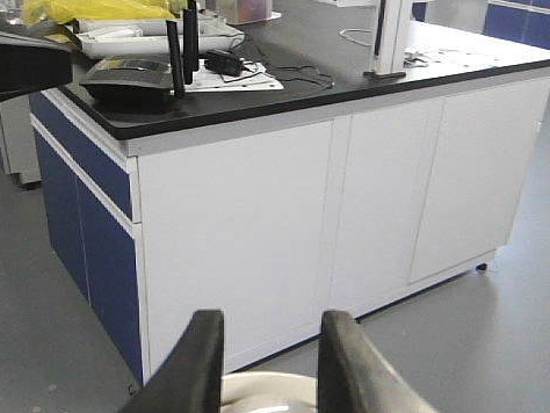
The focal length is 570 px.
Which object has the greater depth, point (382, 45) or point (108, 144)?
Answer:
Point (382, 45)
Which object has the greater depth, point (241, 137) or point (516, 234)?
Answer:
Point (516, 234)
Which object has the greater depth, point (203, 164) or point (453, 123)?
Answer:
Point (453, 123)
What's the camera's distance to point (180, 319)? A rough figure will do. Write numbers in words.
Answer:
One hundred thirty-four centimetres
